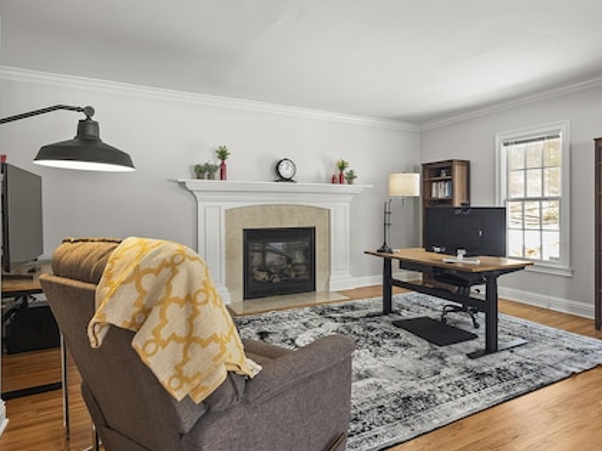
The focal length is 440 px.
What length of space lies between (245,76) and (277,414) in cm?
371

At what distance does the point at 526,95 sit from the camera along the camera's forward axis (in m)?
4.82

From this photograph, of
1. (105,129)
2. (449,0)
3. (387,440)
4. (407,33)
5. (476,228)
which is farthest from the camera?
(105,129)

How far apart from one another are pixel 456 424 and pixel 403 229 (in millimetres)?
4554

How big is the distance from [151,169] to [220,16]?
249cm

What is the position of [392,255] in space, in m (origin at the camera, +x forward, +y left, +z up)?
(4.39, -0.94, -0.30)

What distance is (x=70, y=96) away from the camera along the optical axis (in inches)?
188

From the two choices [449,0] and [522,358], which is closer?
[449,0]

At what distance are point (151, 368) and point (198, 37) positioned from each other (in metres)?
2.98

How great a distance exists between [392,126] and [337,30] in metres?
3.52

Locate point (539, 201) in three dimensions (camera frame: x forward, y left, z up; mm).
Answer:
(4880, -2837, 288)

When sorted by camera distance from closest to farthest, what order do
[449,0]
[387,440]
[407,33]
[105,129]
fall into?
[387,440], [449,0], [407,33], [105,129]

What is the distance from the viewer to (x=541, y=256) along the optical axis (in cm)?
490

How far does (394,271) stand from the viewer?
6740 mm

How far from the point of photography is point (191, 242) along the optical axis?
5442 millimetres

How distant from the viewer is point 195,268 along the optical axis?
1299mm

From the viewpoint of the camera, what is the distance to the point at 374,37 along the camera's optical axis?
3339 millimetres

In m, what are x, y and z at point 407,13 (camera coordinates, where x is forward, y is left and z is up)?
(2.87, -0.74, 1.46)

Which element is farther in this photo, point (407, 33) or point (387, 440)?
point (407, 33)

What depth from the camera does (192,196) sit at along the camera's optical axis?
17.7 ft

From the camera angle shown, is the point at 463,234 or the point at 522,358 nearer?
the point at 522,358

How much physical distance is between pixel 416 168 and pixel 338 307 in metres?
2.87

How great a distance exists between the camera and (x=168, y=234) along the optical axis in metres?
5.30
